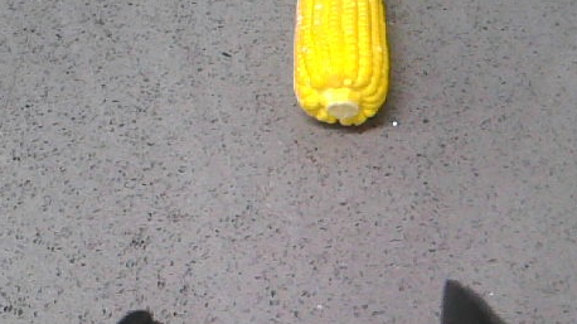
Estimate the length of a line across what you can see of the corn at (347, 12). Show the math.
Actual size ≈ 4.8 cm
Opposite edges: (296, 12), (383, 12)
Size in pixels = 383 − 296 = 87 px
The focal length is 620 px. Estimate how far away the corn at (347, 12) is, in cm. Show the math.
Distance = focal length × actual size ÷ size in pixels = 620 × 4.8 ÷ 87 = 34.2 cm
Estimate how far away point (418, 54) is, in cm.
37.8
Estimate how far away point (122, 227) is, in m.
0.310
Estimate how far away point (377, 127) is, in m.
0.346
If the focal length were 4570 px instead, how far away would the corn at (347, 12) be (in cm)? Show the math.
Distance = focal length × actual size ÷ size in pixels = 4570 × 4.8 ÷ 87 = 252.1 cm
